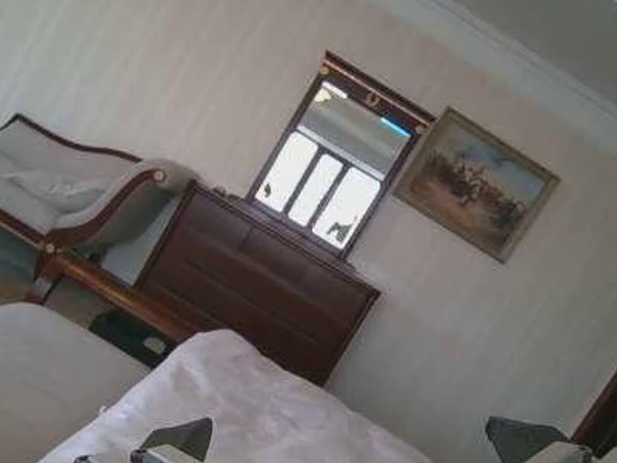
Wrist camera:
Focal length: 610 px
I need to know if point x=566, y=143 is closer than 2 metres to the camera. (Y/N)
N
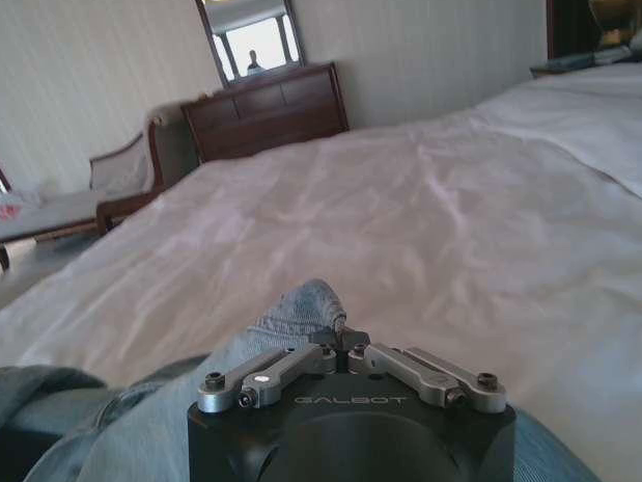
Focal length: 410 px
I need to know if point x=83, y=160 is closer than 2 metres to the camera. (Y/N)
N
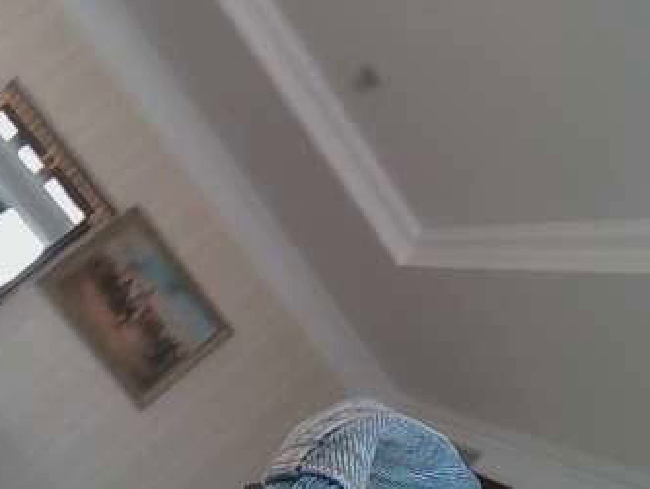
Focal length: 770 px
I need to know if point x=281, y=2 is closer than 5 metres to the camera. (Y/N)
Y
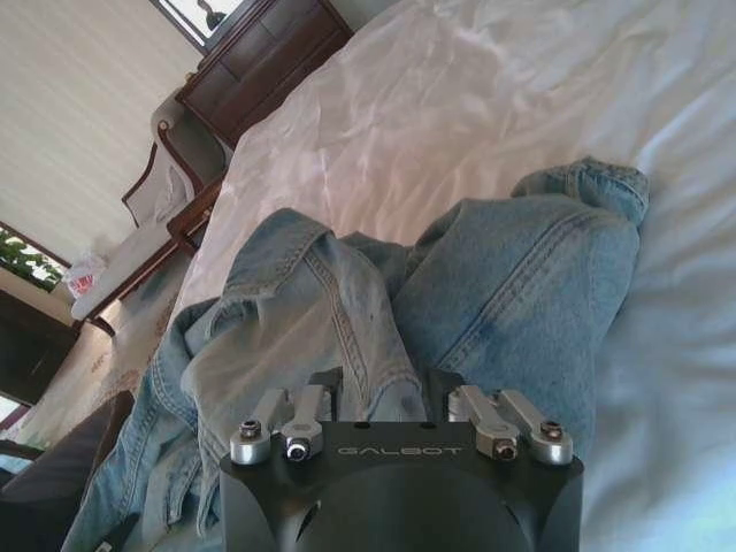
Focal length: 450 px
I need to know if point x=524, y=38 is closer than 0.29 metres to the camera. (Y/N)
N
